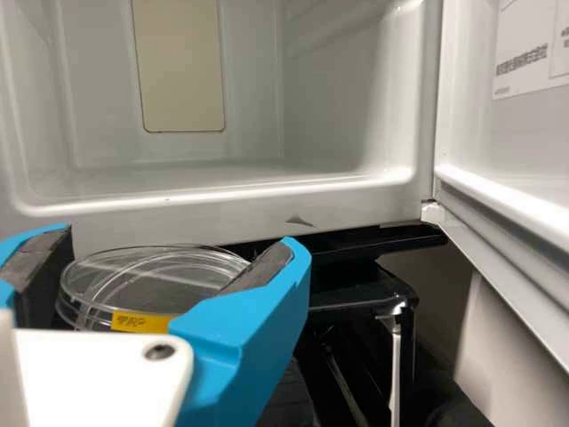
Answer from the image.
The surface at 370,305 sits 26.8 cm from the camera.
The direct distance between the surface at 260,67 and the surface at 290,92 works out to 5.1 cm.
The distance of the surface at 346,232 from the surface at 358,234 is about 1.0 cm.
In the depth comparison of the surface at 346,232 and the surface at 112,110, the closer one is the surface at 346,232.
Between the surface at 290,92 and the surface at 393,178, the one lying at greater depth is the surface at 290,92.
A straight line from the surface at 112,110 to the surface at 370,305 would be 37.8 cm long.
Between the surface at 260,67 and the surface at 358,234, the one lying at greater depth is the surface at 260,67.
